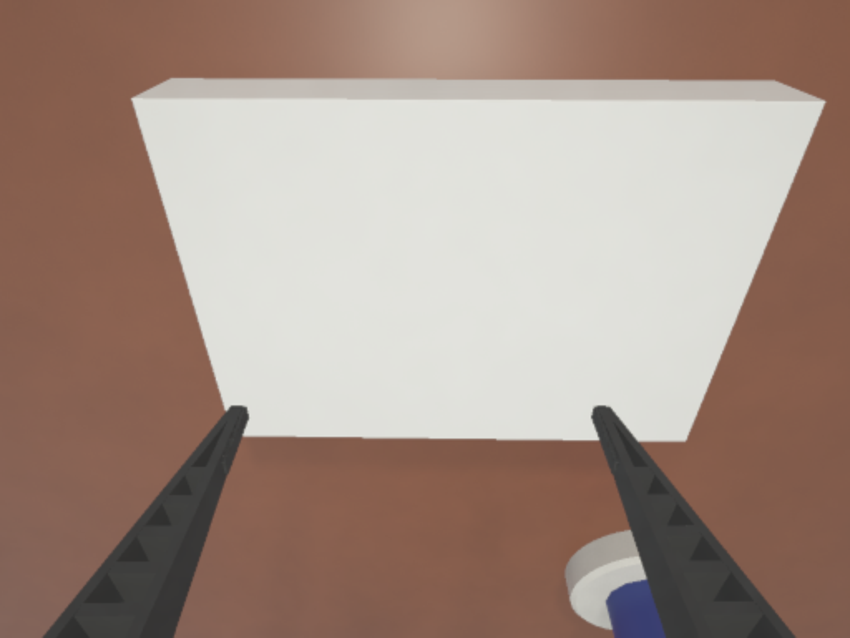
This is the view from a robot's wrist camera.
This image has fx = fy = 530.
Would you say the box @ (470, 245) is left or right of the gripper?
a: right b: left
Answer: a
Tool tip moves 3 inches along its heading. Still short of the box afterwards?
a: No b: Yes
Answer: a
How far to go forward till I'm level with pixel (806, 296)?
a: 7 inches b: 3 inches c: 15 inches d: 2 inches
Answer: b
Give the along-axis distance from the fingertip plane to pixel (722, 461).
a: 3 inches b: 1 inch c: 2 inches
Answer: a
Is pixel (414, 34) within a radius of 2 inches around the gripper fingertips?
a: No b: Yes
Answer: a
Does pixel (722, 461) appear on the left or right relative to the tool tip?
a: left b: right
Answer: b
In this wrist-cam shot, is pixel (806, 296) right of the fingers?
a: Yes b: No
Answer: a
